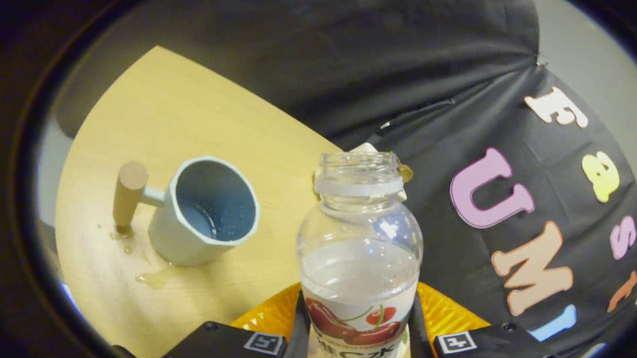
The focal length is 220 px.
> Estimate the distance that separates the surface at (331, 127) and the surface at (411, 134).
40.2 centimeters
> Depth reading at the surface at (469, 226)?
66.7 centimeters
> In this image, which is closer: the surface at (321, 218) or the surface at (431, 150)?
The surface at (321, 218)
